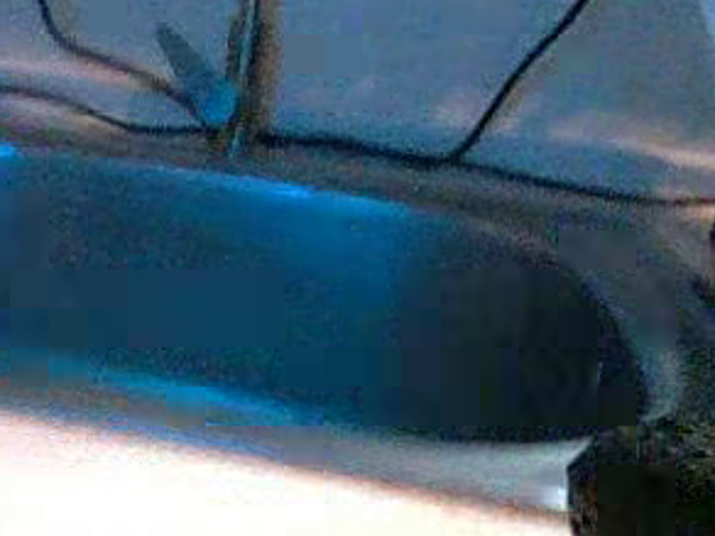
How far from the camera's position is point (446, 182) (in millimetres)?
649

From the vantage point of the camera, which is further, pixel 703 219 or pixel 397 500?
pixel 703 219

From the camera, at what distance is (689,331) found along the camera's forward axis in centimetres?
44.3

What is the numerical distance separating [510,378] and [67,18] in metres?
0.381

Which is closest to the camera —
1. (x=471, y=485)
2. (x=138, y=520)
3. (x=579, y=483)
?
(x=579, y=483)

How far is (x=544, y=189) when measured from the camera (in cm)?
66.2

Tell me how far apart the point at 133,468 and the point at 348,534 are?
58 mm

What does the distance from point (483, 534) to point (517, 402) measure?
29.9cm

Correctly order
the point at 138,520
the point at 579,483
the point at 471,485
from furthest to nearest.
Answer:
1. the point at 471,485
2. the point at 138,520
3. the point at 579,483

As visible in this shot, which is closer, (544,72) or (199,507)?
(199,507)

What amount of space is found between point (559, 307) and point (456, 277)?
7.6 centimetres

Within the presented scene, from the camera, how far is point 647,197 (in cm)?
67.6

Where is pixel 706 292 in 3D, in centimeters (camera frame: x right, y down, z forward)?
(16.5, 1.3, 50.3)

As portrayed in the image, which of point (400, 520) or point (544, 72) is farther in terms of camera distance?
point (544, 72)

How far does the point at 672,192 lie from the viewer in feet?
2.214

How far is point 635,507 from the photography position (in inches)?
3.75

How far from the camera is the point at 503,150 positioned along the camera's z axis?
2.238 ft

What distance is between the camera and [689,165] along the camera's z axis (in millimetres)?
674

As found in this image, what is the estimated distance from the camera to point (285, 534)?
229 mm

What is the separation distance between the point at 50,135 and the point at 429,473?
0.451 metres

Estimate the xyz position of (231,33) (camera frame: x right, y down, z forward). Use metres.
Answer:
(-0.084, -0.152, 0.657)

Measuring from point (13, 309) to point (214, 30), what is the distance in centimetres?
22.8

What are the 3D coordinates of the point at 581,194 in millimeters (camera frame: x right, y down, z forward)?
(141, -45, 672)
